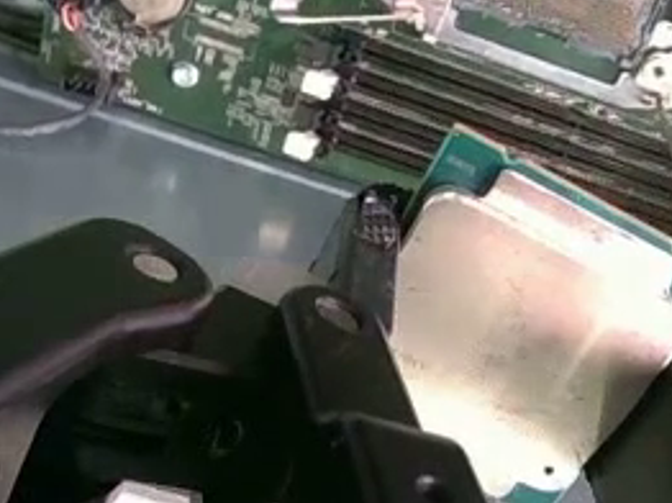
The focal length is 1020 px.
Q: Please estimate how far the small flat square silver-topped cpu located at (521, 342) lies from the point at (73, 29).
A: 21.2 centimetres
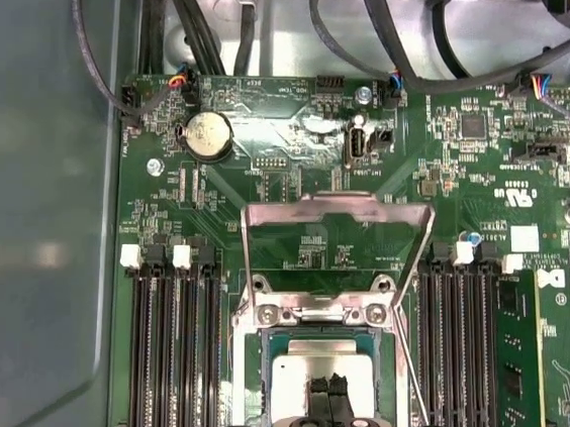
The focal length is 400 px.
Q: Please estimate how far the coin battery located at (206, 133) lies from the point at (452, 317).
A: 13.5 centimetres
